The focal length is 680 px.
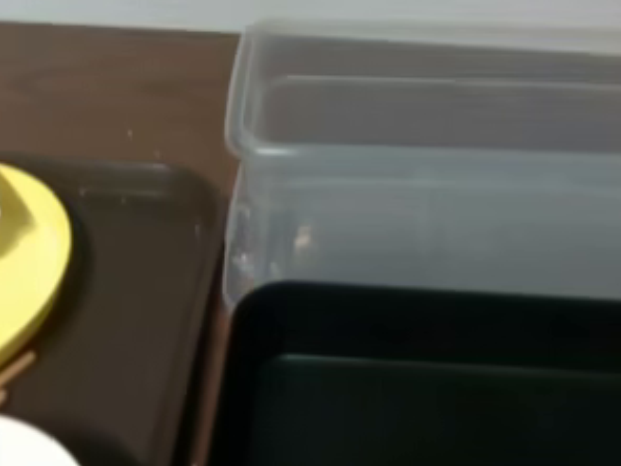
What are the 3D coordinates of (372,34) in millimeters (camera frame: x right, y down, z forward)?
(34, -109, 373)

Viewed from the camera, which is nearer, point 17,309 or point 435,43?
point 17,309

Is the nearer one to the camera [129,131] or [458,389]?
[458,389]

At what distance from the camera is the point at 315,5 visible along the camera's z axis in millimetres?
582

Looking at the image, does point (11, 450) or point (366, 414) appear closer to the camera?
point (11, 450)

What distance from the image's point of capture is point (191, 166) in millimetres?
442

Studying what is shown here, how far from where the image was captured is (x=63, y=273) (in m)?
0.362

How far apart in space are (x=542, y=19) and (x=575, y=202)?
0.339 meters

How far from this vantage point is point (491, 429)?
0.982 feet

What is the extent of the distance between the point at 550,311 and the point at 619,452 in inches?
2.60

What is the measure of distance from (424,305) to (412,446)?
0.061m

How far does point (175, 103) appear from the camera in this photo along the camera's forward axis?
50.3cm

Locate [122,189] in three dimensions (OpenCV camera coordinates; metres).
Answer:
(-0.115, -0.026, 0.418)

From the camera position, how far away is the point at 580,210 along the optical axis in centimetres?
30.2

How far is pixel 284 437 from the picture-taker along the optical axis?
0.960 ft

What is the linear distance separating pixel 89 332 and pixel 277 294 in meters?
0.099

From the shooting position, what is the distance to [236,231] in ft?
1.237

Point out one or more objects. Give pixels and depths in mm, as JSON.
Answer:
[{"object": "plate", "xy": [28, 257], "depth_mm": 361}]
